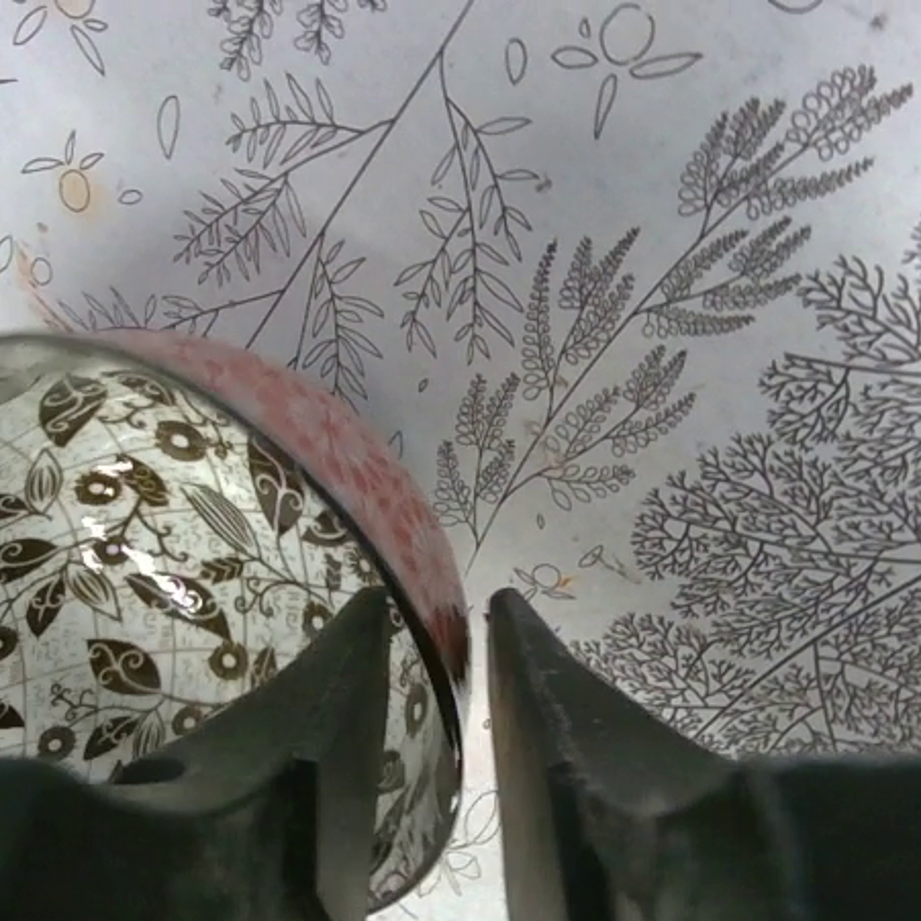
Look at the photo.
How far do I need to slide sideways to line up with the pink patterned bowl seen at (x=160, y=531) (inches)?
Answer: left by 2.4
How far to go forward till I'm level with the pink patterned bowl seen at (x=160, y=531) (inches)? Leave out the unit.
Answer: 1.4
